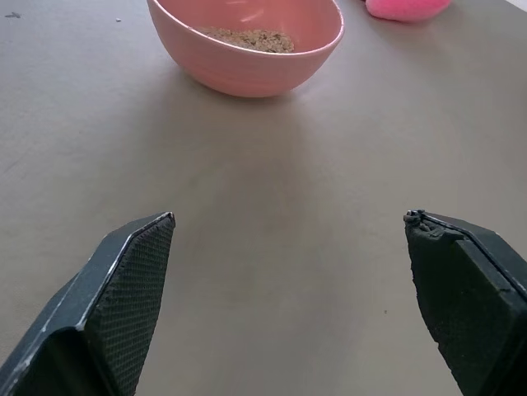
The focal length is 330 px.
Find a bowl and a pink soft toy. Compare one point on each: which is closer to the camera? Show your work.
Bowl: pixel (229, 69), depth ≈ 19.5 cm
Pink soft toy: pixel (401, 12), depth ≈ 35.7 cm
Depths: 19.5 < 35.7
Closer: bowl
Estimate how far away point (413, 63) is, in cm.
33.0
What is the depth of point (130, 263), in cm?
7.1
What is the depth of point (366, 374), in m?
0.146
